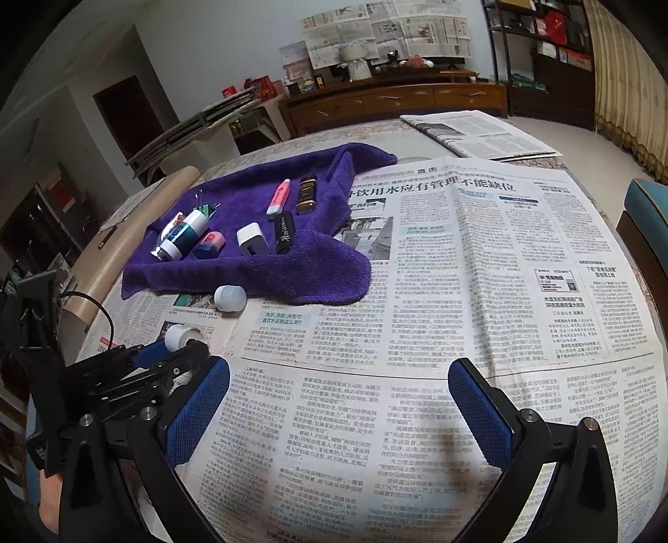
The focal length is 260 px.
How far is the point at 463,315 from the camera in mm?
157

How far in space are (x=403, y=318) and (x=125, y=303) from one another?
39.4 centimetres

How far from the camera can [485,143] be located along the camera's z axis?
0.297 m

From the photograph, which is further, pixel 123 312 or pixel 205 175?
pixel 205 175

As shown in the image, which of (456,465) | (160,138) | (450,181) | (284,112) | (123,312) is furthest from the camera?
(284,112)

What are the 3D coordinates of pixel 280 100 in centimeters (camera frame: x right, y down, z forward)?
(-48.3, -151.6, 167.8)

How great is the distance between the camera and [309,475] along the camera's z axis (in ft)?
0.388

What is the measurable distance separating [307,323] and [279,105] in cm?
218.6

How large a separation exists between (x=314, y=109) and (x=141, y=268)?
1993mm

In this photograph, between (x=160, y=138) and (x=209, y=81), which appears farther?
(x=209, y=81)

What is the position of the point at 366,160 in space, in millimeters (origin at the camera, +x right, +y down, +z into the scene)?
(36, -160, 302)

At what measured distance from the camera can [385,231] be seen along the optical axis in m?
0.228

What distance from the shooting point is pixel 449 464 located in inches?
4.04

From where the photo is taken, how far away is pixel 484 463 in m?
0.095

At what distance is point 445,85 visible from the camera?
1.348m

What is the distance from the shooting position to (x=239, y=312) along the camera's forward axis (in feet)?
0.699

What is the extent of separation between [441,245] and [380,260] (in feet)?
0.174

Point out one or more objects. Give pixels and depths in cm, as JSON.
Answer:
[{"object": "black stick", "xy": [285, 232], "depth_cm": 24.3}, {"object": "folded newspaper", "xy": [479, 133], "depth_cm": 32.7}]
